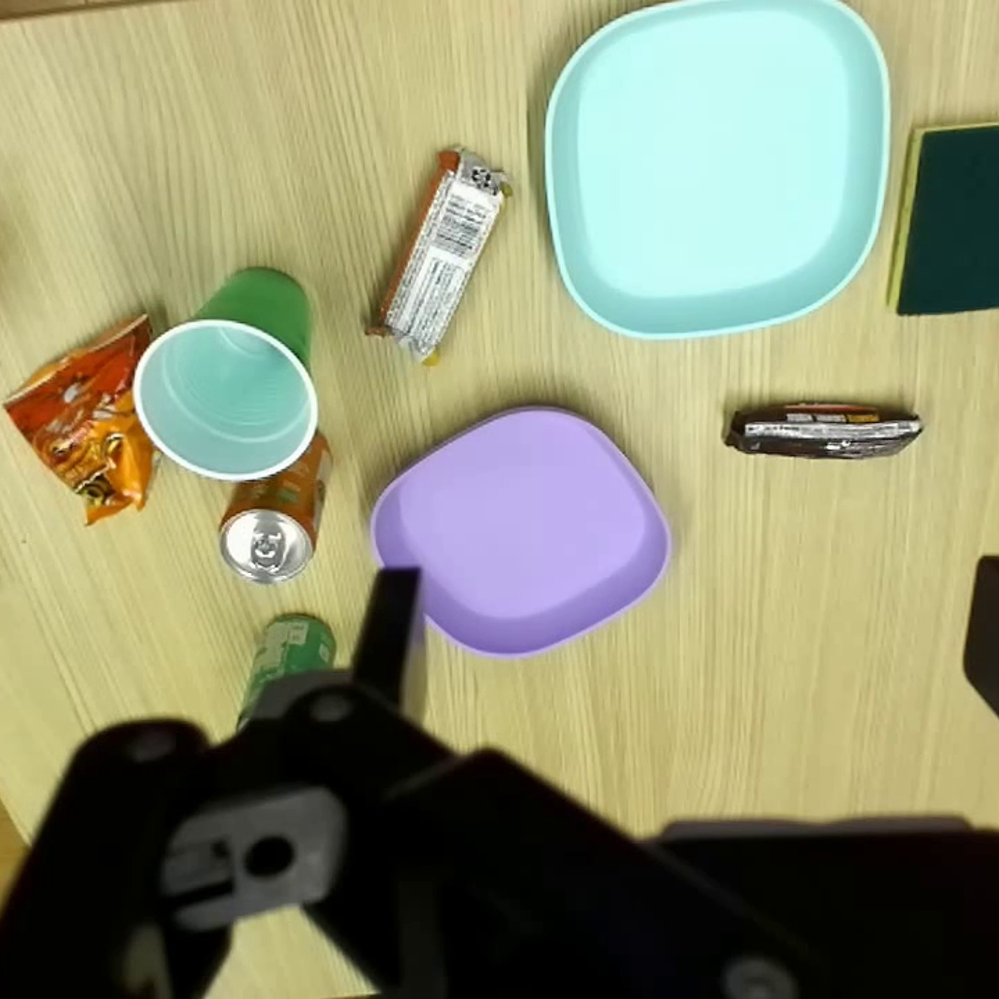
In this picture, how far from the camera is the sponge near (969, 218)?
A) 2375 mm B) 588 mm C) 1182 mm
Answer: B) 588 mm
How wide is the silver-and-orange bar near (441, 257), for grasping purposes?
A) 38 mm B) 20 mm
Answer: A) 38 mm
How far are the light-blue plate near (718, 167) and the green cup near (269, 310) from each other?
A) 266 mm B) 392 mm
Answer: A) 266 mm
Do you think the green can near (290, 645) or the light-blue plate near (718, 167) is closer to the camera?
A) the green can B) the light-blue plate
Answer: B) the light-blue plate
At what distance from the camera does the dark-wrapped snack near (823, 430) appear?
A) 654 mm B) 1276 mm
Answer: A) 654 mm
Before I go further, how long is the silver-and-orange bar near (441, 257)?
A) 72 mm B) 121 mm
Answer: B) 121 mm
